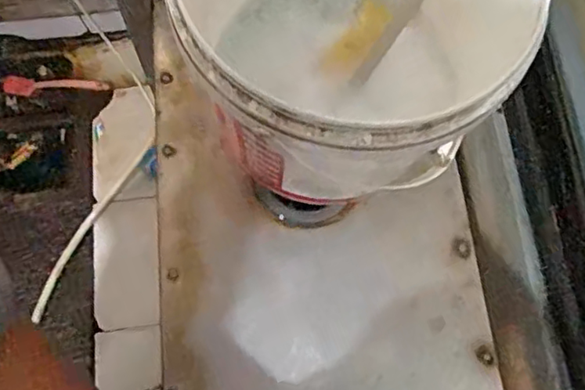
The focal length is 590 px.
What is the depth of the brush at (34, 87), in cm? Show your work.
Edge pixels: (0, 85), (110, 90)
Physical size across the view ≈ 29.2 cm
Size in the image = √((110 - 0)² + (90 - 85)²) = 110 px
Distance = focal length · physical size / size in the image = 590 · 29.2 / 110 = 156.6 cm
